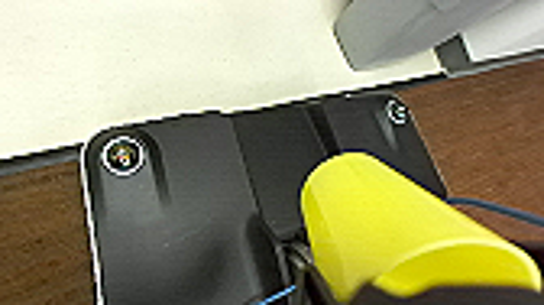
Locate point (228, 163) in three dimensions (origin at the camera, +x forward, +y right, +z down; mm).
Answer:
(470, -70, 18)

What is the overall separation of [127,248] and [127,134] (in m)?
0.160

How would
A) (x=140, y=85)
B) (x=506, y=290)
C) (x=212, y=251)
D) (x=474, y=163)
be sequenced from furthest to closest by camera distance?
(x=474, y=163) → (x=140, y=85) → (x=212, y=251) → (x=506, y=290)

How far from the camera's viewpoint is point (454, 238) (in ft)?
0.334

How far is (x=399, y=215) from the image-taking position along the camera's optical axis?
4.80 inches

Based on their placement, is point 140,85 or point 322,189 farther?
point 140,85

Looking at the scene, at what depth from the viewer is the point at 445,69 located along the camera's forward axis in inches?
45.75

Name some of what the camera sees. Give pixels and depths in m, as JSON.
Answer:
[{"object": "yellow bowl", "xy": [390, 231], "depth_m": 0.117}]

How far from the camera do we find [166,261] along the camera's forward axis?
402mm

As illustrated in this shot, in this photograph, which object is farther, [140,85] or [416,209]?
[140,85]

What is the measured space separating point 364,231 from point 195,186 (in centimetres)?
35.5

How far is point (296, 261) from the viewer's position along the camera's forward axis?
383 mm

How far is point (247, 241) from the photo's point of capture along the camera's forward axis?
1.417 ft

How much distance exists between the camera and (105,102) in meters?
0.701

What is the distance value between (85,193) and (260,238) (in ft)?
0.815

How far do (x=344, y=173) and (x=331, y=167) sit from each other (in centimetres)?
1.2

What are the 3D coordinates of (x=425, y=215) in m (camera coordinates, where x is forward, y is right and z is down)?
(0.118, 0.062, 0.026)

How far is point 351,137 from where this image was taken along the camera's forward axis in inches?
22.87
